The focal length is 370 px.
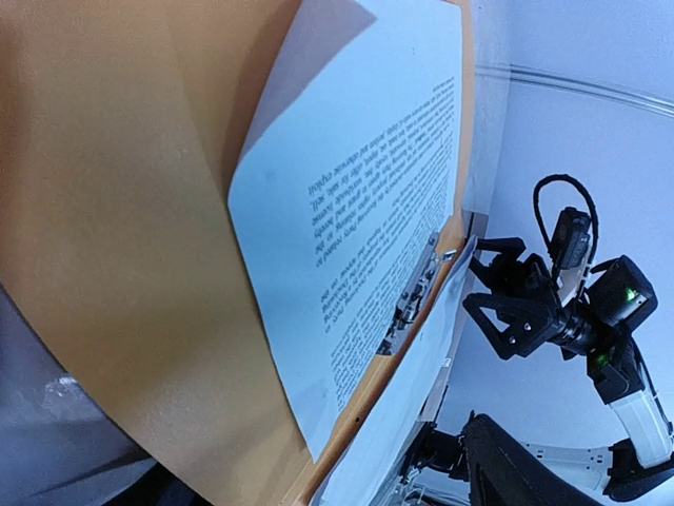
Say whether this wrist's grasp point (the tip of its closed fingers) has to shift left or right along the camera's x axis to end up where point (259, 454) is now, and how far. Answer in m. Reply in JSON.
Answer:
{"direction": "left", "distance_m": 0.027}

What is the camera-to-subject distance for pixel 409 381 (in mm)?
291

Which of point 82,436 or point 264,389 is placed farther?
point 264,389

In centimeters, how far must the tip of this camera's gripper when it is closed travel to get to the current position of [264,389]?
2.7

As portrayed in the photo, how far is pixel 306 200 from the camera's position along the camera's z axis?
0.096 metres

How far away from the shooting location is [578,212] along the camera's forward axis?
11.68 inches

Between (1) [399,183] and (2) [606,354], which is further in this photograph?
(2) [606,354]

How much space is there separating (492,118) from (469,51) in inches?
10.09

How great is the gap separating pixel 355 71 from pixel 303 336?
0.083 metres

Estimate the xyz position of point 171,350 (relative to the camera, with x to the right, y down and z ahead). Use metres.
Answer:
(-0.034, 0.019, 0.068)

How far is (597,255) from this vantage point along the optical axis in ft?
2.171

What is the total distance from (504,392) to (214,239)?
83.7 cm

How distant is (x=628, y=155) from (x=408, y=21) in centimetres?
80.6

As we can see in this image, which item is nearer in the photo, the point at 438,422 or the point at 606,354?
the point at 606,354

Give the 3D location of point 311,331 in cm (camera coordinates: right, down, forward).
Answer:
(-0.8, 2.5, 11.7)

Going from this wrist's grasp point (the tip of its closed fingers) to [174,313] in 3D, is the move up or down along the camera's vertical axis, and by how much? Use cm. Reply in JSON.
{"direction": "up", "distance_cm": 3.9}

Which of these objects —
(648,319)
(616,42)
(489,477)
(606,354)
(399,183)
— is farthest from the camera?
(648,319)

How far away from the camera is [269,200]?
0.272 feet

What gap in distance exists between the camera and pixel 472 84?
0.284 m

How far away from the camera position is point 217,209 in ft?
0.236

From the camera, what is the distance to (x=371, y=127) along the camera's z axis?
0.391 ft

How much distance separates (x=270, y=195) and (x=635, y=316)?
1.362 feet

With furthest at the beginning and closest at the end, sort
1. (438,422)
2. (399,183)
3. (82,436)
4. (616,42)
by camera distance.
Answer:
(438,422), (616,42), (399,183), (82,436)

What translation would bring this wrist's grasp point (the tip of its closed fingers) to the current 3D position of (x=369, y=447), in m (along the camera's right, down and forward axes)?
(0.021, 0.086, 0.144)

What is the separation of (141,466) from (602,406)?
2.955 ft

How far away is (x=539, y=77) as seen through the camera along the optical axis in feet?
2.301

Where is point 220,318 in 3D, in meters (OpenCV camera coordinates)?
(-0.026, 0.015, 0.081)
